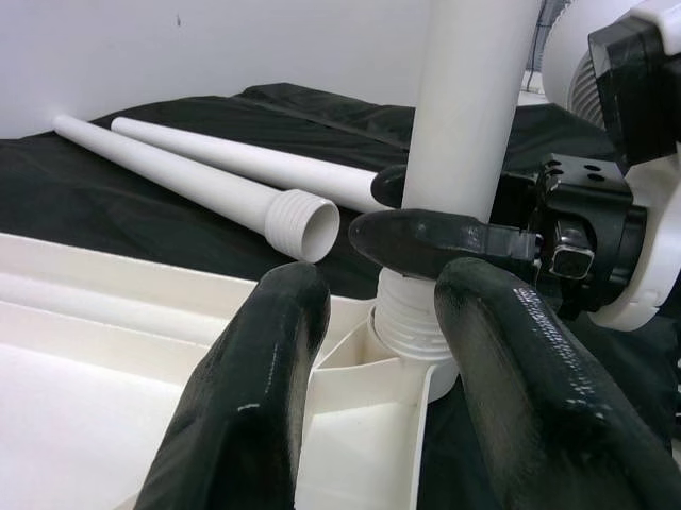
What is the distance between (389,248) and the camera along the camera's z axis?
168mm

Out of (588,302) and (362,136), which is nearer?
(588,302)

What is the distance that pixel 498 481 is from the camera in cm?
7.0

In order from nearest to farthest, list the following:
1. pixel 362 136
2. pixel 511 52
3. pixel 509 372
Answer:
pixel 509 372
pixel 511 52
pixel 362 136

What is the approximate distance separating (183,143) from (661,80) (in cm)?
47.8

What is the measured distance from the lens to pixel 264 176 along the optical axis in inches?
17.96

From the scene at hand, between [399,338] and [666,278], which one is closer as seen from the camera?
[666,278]

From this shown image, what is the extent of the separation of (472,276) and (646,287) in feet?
0.32

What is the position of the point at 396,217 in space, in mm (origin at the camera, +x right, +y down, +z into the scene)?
(19, -14, 163)

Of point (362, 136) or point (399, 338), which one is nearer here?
point (399, 338)

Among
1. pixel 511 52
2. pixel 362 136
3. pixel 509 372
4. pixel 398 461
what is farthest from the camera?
pixel 362 136

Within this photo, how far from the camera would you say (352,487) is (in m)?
0.18

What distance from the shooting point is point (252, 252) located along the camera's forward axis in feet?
1.21

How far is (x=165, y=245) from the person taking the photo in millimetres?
369

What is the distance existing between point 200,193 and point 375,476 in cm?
30.1

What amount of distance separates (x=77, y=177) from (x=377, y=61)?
2.090 feet

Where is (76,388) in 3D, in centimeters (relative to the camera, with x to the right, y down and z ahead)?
(-14.2, 7.0, 22.6)

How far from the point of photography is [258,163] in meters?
0.46

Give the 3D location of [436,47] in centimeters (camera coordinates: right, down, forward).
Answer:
(3.1, -7.0, 14.4)

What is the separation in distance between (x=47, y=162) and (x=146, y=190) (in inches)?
5.02

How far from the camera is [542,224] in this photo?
15.9 cm

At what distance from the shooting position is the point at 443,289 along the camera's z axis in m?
0.10
